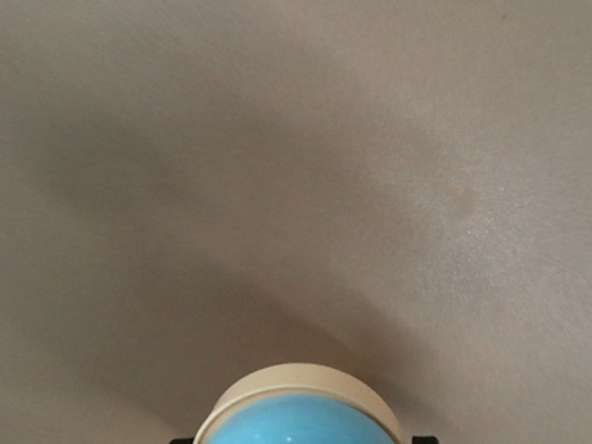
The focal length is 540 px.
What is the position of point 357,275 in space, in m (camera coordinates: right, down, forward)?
(0.020, 0.018, 0.178)

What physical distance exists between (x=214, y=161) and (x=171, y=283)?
0.143ft

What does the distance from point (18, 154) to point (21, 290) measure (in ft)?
0.15

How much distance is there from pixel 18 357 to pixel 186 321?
6.1 centimetres

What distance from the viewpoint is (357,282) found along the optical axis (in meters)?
0.18

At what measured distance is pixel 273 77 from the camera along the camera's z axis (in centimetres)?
17.5

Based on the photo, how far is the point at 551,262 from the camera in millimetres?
172

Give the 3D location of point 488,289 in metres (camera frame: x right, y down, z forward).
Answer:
(0.065, 0.022, 0.174)

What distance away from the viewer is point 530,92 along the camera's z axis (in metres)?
0.17

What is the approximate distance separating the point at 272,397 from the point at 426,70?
4.34 inches

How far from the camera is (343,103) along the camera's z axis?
174 millimetres

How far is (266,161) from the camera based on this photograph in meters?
0.18

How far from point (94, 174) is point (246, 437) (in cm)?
10.2

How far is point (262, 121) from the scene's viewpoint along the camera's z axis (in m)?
0.18

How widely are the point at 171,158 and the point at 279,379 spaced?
0.264ft

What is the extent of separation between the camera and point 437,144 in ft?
0.56

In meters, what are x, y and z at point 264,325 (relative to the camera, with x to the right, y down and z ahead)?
(-0.011, 0.035, 0.182)

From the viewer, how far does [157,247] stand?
0.18 m
